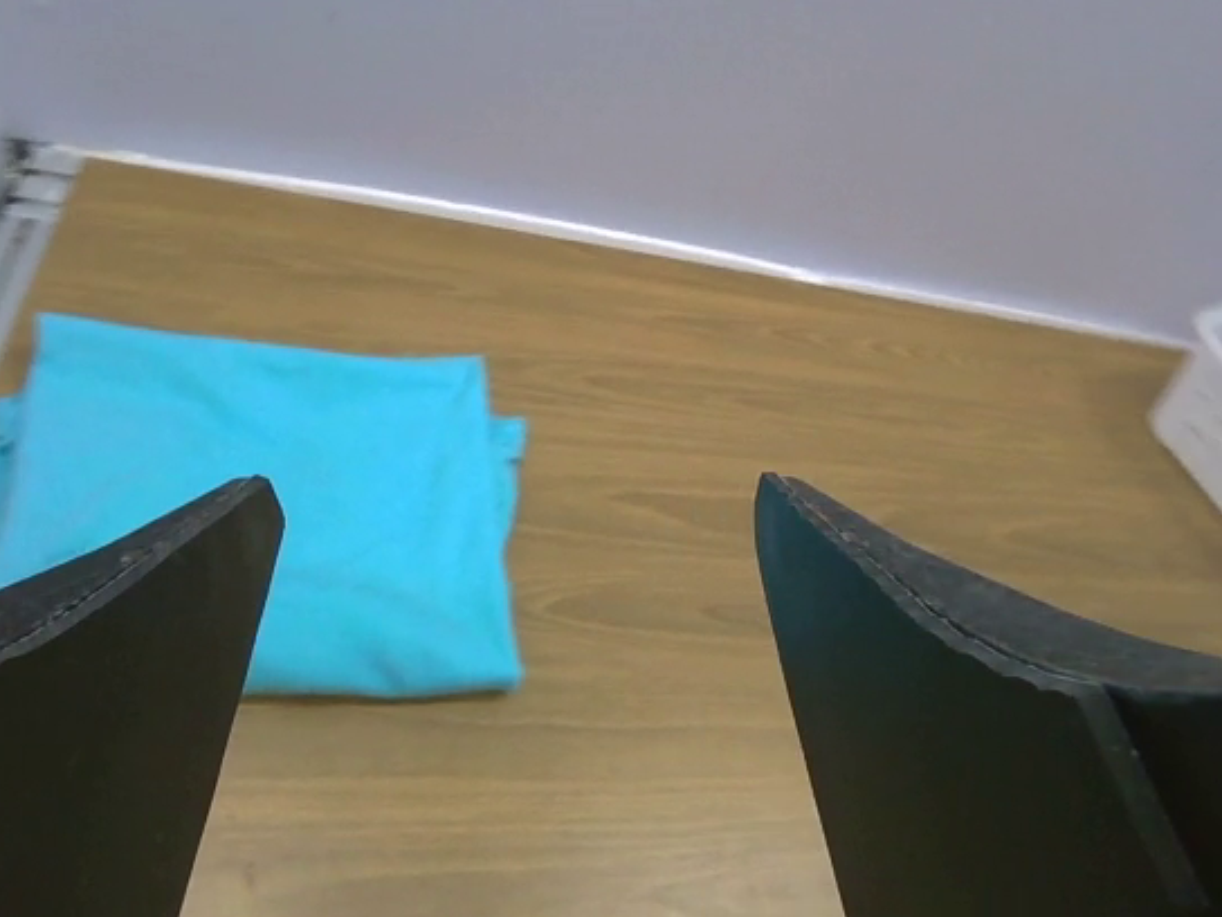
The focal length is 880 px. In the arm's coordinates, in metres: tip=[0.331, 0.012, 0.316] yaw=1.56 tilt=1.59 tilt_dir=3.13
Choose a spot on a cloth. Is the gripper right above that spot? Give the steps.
Cloth: pixel (387, 457)
Going straight down, the gripper lands at: (341, 882)
Offset right in the image ≈ -0.006 m (measured in the arm's xy plane; from this camera angle, the point appears right of the landing spot)
Offset up in the image ≈ 0.211 m
Image right, in the arm's axes = (cos(yaw), sin(yaw)) = (cos(1.56), sin(1.56)) = (0.011, 1.000)
Image up, in the arm's axes = (-sin(yaw), cos(yaw)) = (-1.000, 0.011)
Move = offset right × image right + offset up × image up = -0.006 × (0.011, 1.000) + 0.211 × (-1.000, 0.011) = (-0.211, -0.004) m
Goal = tip + move = (0.331, 0.012) + (-0.211, -0.004) = (0.120, 0.008) m
Length of the move = √((-0.211)² + (-0.004)²) = 0.211 m
Lined up (within 0.02 m)? 0.211 ≥ 0.02, so no
